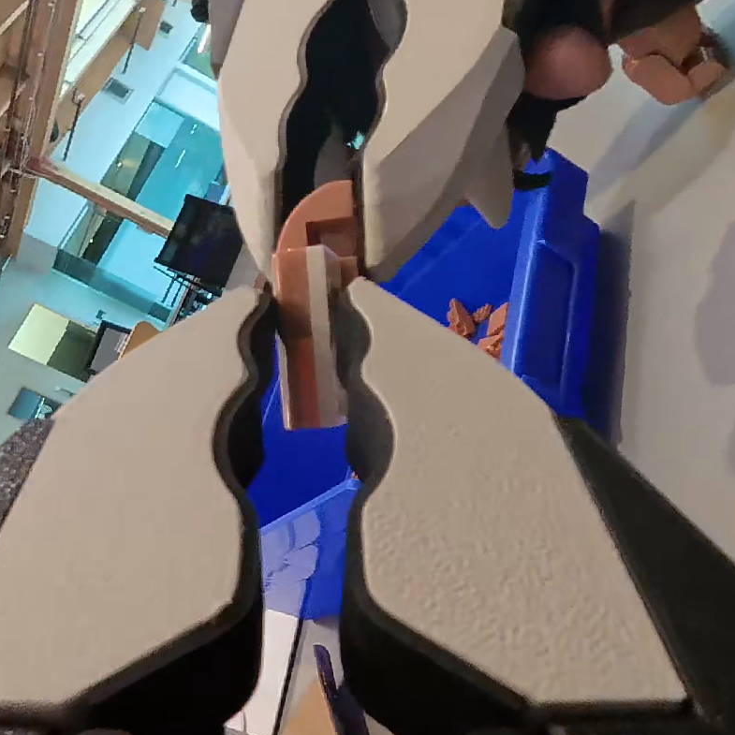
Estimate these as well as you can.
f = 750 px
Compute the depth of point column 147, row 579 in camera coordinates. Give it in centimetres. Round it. It's roughly 7 centimetres from the lens.
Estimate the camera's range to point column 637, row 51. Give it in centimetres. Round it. It's about 37 centimetres away.
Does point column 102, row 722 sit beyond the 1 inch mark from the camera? Yes.
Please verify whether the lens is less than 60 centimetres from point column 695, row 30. Yes.
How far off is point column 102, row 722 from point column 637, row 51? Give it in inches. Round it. Somewhere around 15 inches.
